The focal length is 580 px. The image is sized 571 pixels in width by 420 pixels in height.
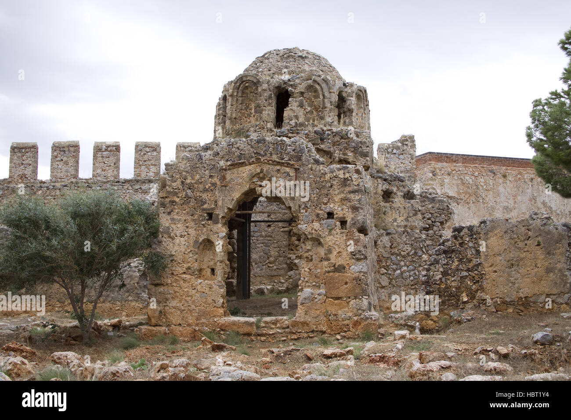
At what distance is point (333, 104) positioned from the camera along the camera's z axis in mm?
15523

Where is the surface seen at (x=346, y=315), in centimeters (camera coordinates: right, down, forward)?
(116, 200, 1105)

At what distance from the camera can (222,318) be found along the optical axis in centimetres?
1153

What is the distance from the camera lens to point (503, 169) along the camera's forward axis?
24125mm

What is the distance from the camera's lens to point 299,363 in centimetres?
925

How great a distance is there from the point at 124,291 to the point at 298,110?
21.2 ft

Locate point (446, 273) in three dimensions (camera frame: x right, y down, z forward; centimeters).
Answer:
(337, 133, 1225)

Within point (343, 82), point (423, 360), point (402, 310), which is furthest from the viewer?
point (343, 82)

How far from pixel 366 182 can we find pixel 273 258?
8.33 meters

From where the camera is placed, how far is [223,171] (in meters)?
12.1

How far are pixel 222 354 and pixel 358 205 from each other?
150 inches

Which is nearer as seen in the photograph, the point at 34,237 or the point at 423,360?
the point at 423,360

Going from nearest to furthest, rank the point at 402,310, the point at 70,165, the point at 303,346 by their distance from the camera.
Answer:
the point at 303,346 → the point at 402,310 → the point at 70,165

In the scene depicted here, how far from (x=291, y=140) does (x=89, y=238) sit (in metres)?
4.41

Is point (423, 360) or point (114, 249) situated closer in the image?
point (423, 360)

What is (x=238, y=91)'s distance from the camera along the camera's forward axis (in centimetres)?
1605

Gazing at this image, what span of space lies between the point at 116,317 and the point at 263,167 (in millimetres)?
5649

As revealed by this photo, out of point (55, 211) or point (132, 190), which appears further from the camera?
point (132, 190)

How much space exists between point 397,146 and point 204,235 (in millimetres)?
13371

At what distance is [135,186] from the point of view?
22219 millimetres

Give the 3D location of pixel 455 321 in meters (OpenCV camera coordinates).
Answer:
(3.40, 2.23, 11.66)

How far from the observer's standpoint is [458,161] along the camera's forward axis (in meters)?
23.5
